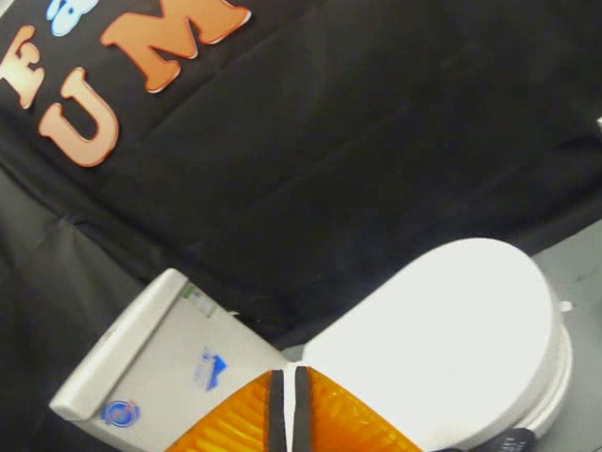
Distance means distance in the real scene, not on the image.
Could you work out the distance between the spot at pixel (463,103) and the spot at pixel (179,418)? I get 106.3 cm.
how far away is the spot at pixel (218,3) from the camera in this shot I'd say 75.8 cm.
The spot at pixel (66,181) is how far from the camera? Roughly 110.2 cm from the viewpoint.
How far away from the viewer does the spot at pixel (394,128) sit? Depth: 90.9 cm.
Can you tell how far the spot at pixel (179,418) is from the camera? Maybe 38.3 cm.
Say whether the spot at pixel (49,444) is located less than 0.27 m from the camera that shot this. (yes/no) no
